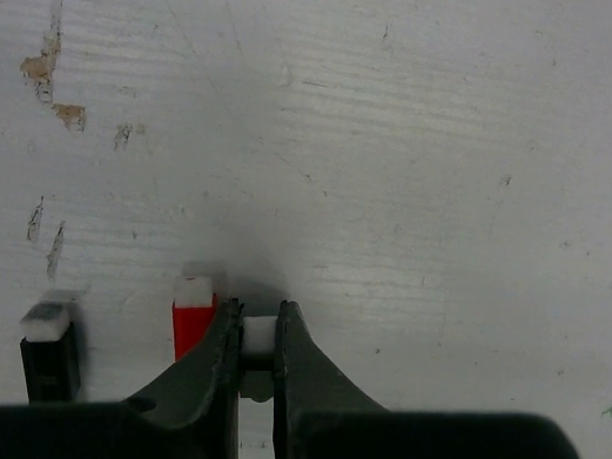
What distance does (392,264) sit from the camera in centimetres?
15.4

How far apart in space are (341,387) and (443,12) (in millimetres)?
110

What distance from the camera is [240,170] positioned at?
137mm

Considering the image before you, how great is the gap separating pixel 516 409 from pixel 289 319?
0.366 ft

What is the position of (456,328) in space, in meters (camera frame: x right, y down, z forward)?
(0.054, 0.035, 0.164)

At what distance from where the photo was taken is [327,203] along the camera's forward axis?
144mm

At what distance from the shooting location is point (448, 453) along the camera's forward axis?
32 mm

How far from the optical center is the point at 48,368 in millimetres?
133

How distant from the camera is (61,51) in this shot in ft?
0.398

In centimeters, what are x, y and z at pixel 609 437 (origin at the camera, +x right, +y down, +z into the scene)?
(12.6, 8.7, 19.1)

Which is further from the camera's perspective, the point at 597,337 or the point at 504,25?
the point at 597,337

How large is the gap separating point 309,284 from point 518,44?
98 mm

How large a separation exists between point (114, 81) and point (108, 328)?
76mm

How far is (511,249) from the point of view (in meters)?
0.159

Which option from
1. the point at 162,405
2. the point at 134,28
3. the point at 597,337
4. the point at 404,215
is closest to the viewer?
the point at 162,405

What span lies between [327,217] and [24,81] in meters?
0.094

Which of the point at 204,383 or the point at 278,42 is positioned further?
the point at 278,42

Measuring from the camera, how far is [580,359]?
177mm

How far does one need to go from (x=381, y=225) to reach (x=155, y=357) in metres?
0.086

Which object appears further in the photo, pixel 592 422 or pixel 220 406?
pixel 592 422

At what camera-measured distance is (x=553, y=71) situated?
0.143 meters

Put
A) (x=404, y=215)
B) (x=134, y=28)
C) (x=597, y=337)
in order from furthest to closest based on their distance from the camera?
(x=597, y=337), (x=404, y=215), (x=134, y=28)

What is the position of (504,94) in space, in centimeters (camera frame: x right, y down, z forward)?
(6.1, -4.2, 14.3)
